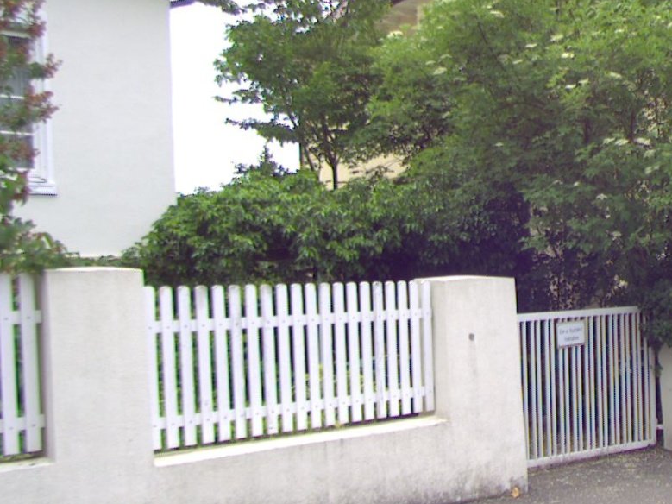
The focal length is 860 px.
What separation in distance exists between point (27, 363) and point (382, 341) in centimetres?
225

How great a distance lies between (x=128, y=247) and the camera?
11182mm

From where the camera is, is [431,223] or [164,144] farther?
[164,144]

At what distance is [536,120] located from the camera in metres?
8.37

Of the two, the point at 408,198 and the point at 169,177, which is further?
the point at 169,177

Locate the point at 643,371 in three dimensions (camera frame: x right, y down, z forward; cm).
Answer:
(295, 111, 787)

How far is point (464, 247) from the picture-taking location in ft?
31.3

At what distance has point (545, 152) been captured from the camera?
8.87m

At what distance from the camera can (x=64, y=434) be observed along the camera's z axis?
4.93 m

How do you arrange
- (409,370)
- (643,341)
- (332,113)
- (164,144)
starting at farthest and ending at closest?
1. (332,113)
2. (164,144)
3. (643,341)
4. (409,370)

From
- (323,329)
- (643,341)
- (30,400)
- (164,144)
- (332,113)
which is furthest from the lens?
(332,113)

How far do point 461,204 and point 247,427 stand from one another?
3.71m

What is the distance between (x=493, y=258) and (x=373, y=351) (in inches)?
153

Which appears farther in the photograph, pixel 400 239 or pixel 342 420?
pixel 400 239

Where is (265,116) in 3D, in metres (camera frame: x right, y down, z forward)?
(-1.04, -2.03, 14.03)

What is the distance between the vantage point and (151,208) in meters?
11.5

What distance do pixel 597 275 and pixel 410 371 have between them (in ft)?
12.7

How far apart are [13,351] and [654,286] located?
5526 mm

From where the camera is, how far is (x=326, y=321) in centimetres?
590

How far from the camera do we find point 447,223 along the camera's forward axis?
9310 millimetres

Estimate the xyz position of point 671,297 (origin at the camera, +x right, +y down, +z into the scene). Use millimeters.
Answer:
(3113, 392, 7595)

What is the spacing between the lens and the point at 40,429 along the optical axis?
5.00m

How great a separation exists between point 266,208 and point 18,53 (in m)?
4.42
